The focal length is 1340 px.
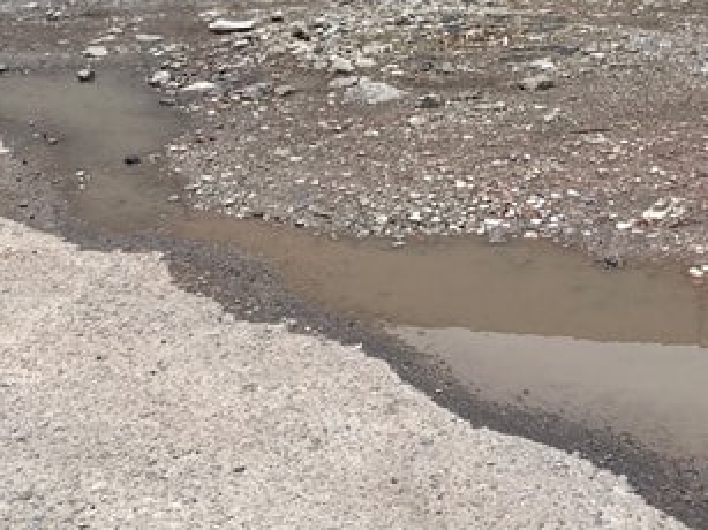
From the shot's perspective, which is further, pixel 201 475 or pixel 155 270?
pixel 155 270

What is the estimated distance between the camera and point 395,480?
334 centimetres

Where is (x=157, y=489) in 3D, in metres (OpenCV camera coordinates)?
(-0.49, 0.56, 3.38)

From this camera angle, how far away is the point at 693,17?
268 inches

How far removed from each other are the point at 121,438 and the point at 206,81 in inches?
122

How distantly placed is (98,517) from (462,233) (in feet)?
6.14

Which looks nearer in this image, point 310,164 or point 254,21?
point 310,164

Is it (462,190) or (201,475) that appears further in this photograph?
(462,190)

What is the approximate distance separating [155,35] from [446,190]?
2.80 metres

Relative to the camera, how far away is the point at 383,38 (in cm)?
670

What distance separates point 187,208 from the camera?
5.10m

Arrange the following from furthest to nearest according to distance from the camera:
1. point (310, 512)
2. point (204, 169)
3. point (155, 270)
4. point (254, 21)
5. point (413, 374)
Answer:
point (254, 21), point (204, 169), point (155, 270), point (413, 374), point (310, 512)

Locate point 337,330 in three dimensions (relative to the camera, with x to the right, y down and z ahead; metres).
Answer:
(-0.05, 0.20, 4.13)

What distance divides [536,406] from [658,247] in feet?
3.35

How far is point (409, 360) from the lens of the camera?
3.96 m

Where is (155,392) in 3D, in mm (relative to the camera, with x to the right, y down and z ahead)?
(-556, 359, 3810)

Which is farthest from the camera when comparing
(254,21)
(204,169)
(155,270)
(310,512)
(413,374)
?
(254,21)

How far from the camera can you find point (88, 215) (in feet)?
16.7

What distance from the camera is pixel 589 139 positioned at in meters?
5.26

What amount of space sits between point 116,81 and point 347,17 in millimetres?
1294

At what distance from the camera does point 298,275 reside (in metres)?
4.51

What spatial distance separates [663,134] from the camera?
5229mm

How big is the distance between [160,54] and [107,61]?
27cm
